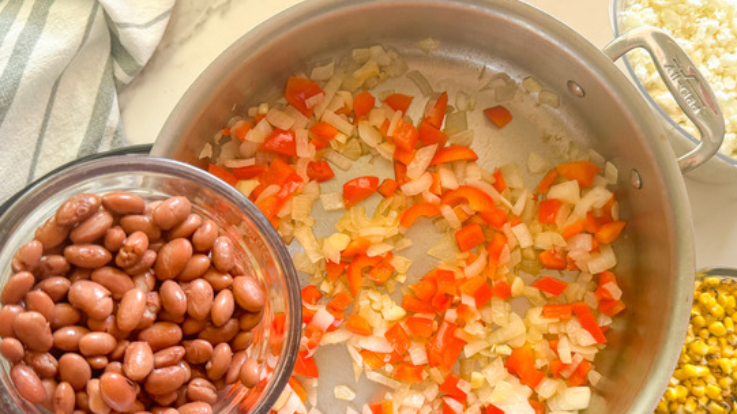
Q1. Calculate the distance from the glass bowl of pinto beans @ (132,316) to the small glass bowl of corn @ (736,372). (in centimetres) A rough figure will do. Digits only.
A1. 32

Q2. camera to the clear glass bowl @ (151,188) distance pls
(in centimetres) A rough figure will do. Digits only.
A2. 52

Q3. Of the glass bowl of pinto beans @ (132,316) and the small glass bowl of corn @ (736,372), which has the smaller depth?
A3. glass bowl of pinto beans

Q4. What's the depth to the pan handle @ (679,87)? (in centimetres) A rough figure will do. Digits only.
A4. 54

